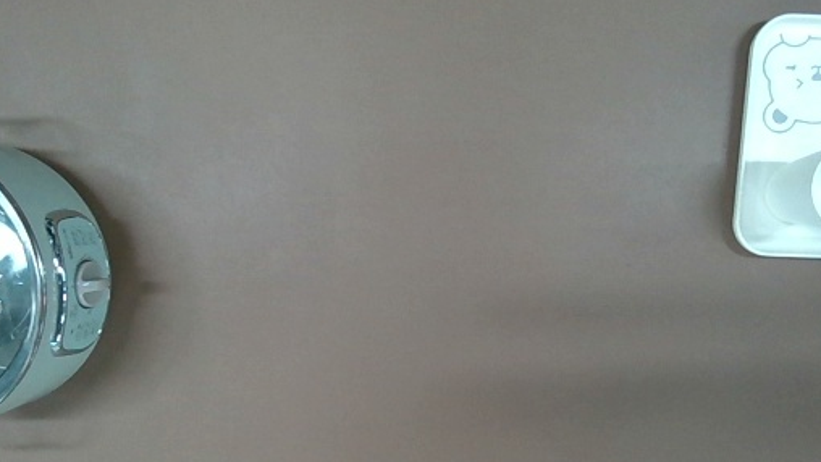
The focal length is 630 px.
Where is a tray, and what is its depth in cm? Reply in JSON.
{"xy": [818, 133], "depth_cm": 58.4}
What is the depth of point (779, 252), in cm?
58.9
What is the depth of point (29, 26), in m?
0.583
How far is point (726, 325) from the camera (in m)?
0.610
